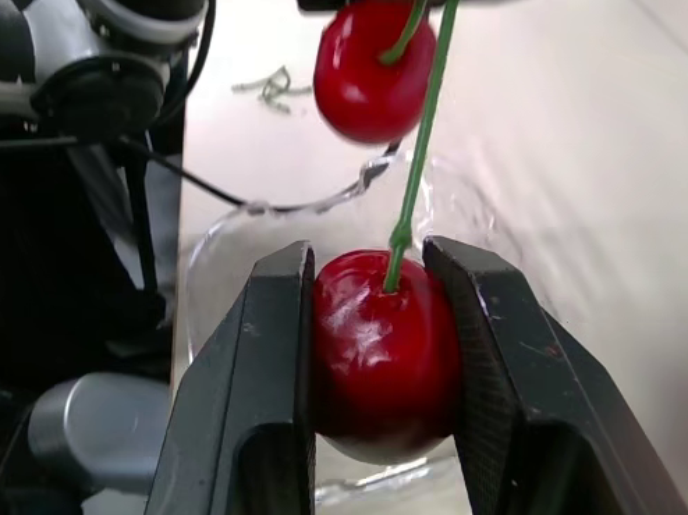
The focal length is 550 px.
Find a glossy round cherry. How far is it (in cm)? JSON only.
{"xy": [385, 347], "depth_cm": 7.5}
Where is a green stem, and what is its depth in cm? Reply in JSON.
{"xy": [400, 238], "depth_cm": 8.4}
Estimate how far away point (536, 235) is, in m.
0.321
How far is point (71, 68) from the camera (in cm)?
26.6
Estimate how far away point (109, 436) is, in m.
0.401
